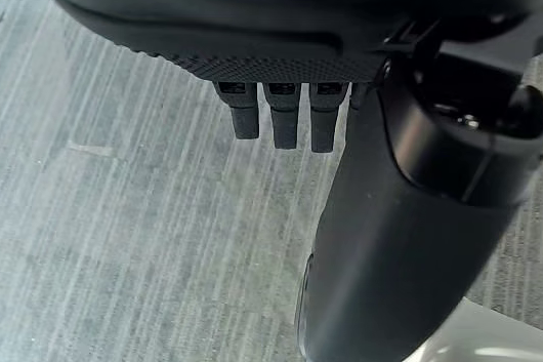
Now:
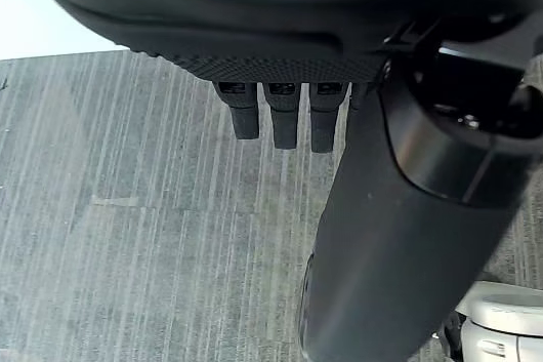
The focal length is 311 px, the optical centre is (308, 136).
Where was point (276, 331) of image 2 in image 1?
[221, 293]
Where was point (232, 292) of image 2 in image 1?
[186, 252]
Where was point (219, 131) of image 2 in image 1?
[201, 97]
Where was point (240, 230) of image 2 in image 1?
[204, 194]
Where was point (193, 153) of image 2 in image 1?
[171, 114]
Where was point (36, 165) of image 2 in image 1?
[19, 102]
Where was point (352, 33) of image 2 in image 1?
on the gripper
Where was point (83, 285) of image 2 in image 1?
[47, 223]
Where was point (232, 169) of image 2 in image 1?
[206, 136]
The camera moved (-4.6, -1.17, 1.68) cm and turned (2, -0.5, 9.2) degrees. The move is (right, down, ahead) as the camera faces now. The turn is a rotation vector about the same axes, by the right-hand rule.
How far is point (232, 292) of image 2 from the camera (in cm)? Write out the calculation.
In image 1: (186, 252)
Lens distortion: small
With the camera's turn undone = (186, 252) rotated by (-2, 0.5, -9.2) degrees = (209, 282)
Disparity in x = 209 - 232 = -23 px
Pixels from centre = 209 - 308 = -99 px
Depth = (focal length · move right - pixels from centre · move ahead) / disparity = (311 · (-4.6) - (-99) · 1.68) / (-23) = (-1430.6 - (-166.32)) / (-23) = -1264.28 / (-23) = 55.0 cm
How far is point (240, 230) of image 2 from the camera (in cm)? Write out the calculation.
In image 1: (204, 194)
Lens distortion: small
With the camera's turn undone = (204, 194) rotated by (-2, 0.5, -9.2) degrees = (218, 221)
Disparity in x = 218 - 240 = -22 px
Pixels from centre = 218 - 308 = -90 px
Depth = (focal length · move right - pixels from centre · move ahead) / disparity = (311 · (-4.6) - (-90) · 1.68) / (-22) = (-1430.6 - (-151.2)) / (-22) = -1279.4 / (-22) = 58.2 cm
